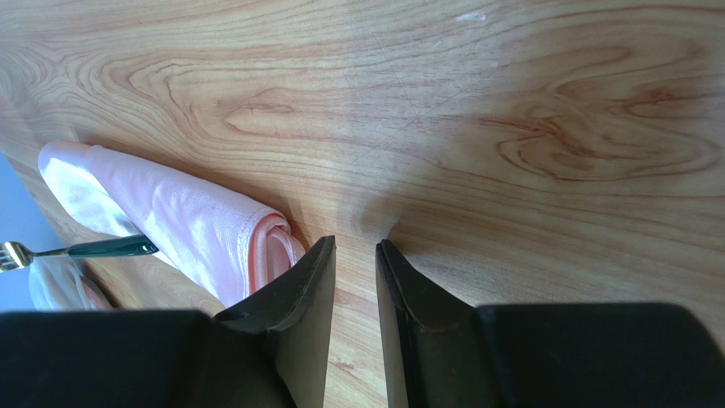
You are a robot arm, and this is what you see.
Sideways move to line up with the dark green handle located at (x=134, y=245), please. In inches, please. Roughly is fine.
6 inches left.
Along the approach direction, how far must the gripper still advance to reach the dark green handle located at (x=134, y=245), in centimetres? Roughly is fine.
Approximately 6 centimetres.
